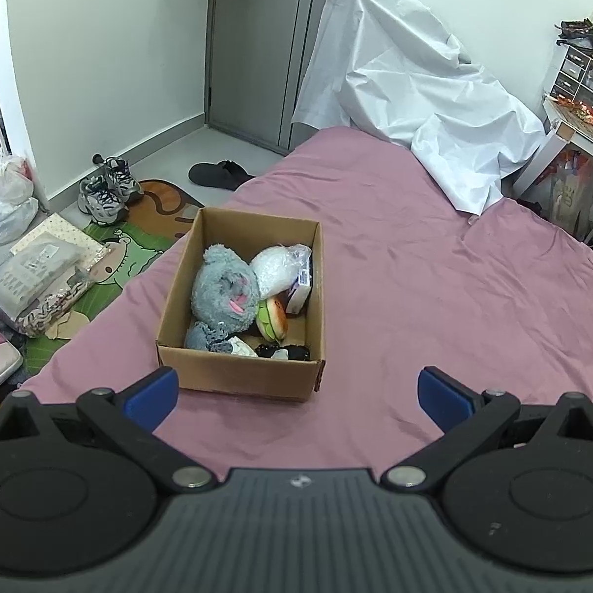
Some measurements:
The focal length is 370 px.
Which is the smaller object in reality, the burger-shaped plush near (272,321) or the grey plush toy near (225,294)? the burger-shaped plush
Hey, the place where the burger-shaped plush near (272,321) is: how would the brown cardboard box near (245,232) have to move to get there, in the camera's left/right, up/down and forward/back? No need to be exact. right 39mm / down 108mm / back 53mm
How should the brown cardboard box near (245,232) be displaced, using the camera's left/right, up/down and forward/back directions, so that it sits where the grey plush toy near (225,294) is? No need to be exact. left 14mm / down 78mm / back 51mm
